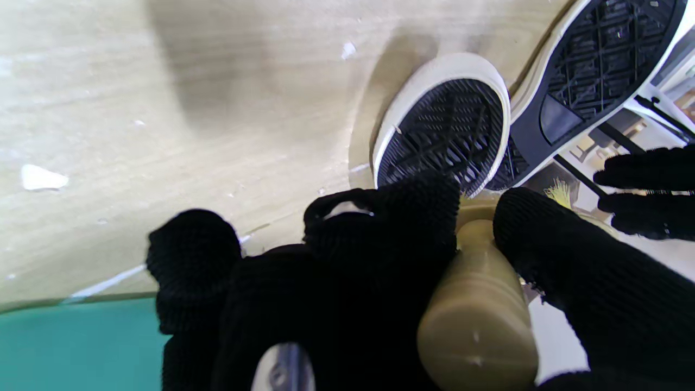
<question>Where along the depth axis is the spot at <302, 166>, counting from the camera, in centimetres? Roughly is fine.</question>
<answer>About 20 cm.</answer>
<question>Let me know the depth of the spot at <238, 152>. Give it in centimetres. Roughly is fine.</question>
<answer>Around 16 cm.</answer>
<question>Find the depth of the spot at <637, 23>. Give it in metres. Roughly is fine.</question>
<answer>About 0.22 m from the camera.</answer>
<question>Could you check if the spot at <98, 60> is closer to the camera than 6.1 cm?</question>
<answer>no</answer>
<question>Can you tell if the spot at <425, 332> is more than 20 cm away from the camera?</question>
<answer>no</answer>
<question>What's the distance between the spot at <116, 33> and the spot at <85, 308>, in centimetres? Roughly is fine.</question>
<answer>~16 cm</answer>
